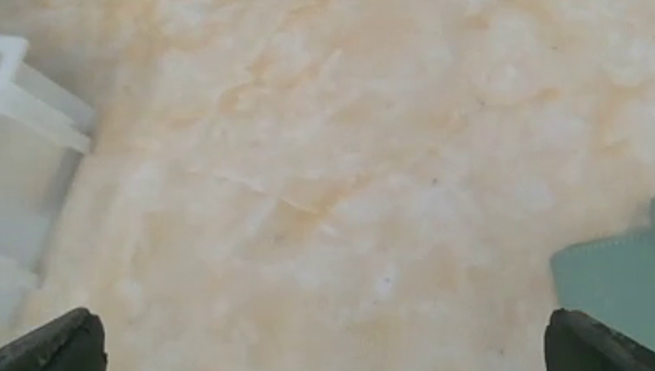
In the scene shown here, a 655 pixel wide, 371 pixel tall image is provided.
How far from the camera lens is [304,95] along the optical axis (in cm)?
42.8

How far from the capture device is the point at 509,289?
1.125ft

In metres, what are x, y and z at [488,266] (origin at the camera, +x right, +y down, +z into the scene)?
(0.075, 0.038, 0.350)

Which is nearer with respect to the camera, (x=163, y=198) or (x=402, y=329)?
(x=402, y=329)

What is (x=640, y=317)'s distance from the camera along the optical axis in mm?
302

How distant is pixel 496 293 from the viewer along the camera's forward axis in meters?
0.34

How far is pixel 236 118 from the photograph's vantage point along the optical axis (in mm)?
442

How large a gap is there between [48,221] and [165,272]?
3.83 inches

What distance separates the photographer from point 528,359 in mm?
328

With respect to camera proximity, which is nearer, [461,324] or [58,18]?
[461,324]

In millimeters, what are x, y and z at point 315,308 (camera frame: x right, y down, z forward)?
(-6, 62, 379)

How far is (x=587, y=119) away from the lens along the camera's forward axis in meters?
0.36

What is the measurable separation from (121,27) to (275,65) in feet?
0.42

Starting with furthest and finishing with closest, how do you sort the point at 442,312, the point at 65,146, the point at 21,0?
the point at 21,0
the point at 65,146
the point at 442,312

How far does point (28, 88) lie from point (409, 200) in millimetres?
226

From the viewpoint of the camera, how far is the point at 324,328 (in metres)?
0.37

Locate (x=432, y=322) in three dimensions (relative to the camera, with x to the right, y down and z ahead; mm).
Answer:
(49, 65, 352)

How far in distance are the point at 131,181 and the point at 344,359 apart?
179 millimetres

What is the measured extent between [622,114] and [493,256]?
0.09m

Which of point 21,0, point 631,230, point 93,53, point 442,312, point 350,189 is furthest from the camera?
point 21,0

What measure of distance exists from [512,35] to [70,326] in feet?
1.01

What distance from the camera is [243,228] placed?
414 mm

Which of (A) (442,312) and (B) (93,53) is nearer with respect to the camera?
(A) (442,312)
